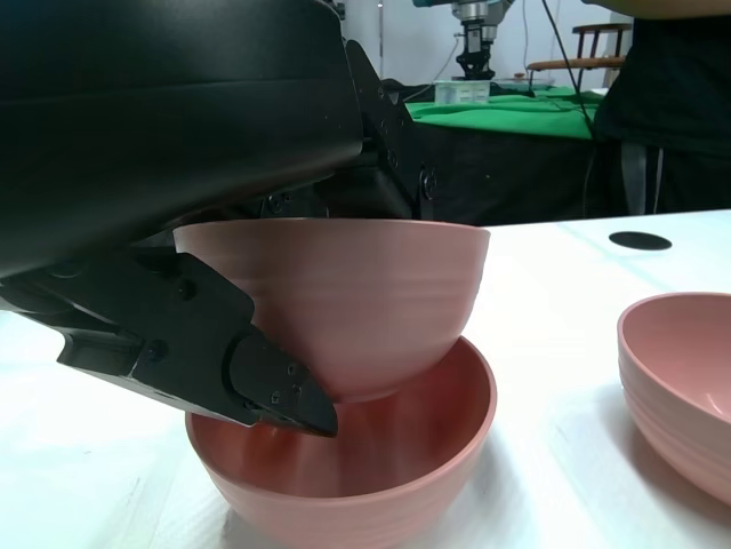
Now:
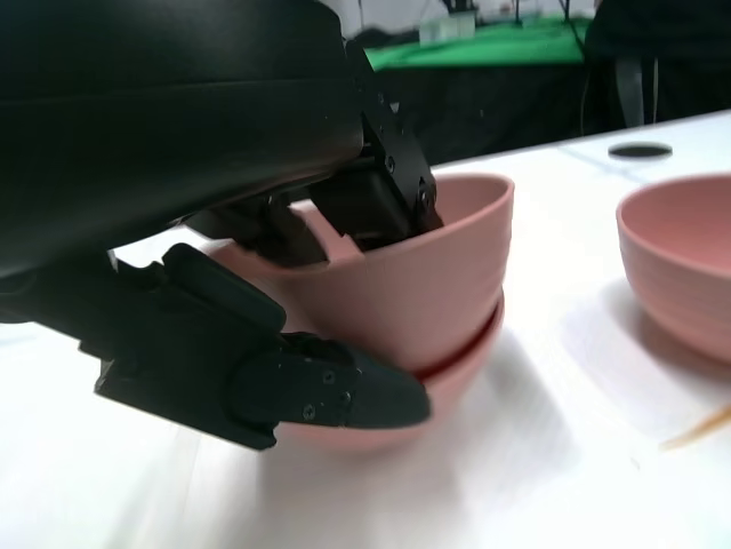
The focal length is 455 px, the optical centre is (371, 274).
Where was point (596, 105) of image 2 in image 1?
[599, 183]
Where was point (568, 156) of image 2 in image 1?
[569, 234]
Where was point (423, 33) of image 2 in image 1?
[438, 93]
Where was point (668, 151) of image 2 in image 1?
[668, 245]
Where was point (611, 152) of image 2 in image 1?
[612, 237]
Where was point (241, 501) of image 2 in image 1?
out of view
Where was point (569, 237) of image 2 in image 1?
[566, 327]
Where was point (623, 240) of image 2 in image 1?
[625, 356]
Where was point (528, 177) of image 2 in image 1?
[528, 253]
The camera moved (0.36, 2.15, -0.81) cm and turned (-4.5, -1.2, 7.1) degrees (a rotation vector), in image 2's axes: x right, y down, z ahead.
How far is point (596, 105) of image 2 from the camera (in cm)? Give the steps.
Match in image 1: (599, 183)
Lens distortion: small
Without the rotation = (599, 183) rotated by (4.5, 1.2, -7.1) degrees = (600, 115)
Shift in y = 115 - 105 = 10 px
Pixels from centre = 115 - 274 = -159 px
Depth = (focal length * move down - pixels from centre * move ahead) / shift = (455 * 2.15 - (-159) * (-0.81)) / 10 = (978.25 - 128.79) / 10 = 849.46 / 10 = 84.9 cm
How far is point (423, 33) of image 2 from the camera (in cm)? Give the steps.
Match in image 1: (438, 93)
Lens distortion: small
Without the rotation = (438, 93) rotated by (4.5, 1.2, -7.1) degrees = (424, 42)
Shift in y = 42 - 33 = 9 px, too small to triangulate
Estimated depth ~ 94.2 cm
